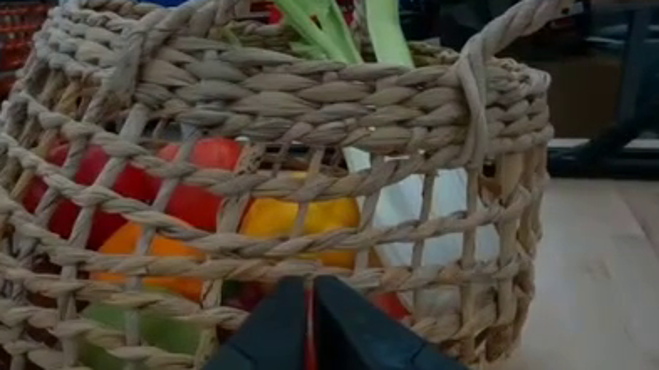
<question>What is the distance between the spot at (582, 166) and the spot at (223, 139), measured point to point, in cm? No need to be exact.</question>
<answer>63 cm</answer>
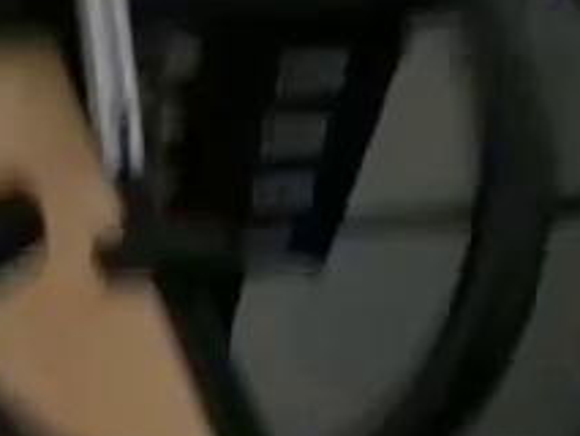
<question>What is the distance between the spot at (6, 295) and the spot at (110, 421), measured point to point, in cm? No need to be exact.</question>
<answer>7 cm</answer>
